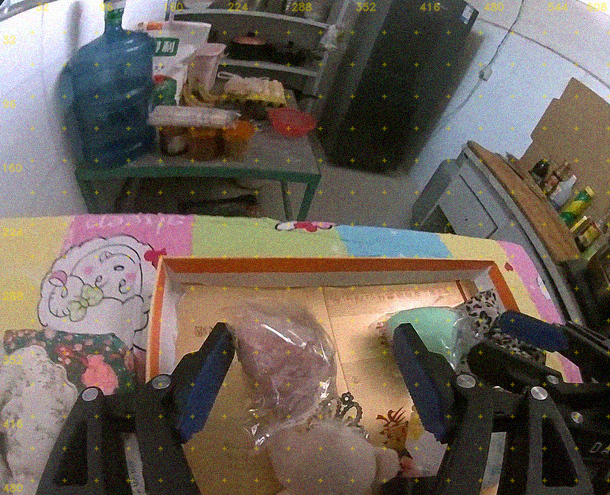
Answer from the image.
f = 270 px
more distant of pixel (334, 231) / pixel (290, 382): Pixel (334, 231)
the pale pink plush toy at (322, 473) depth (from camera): 85 millimeters
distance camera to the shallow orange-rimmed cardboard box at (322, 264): 181 millimeters
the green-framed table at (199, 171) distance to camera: 724 millimeters
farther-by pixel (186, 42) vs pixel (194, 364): 658 millimeters
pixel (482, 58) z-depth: 1162 millimeters
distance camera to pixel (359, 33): 1345 millimeters
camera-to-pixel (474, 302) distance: 189 millimeters
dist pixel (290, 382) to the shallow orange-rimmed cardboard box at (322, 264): 91 millimeters
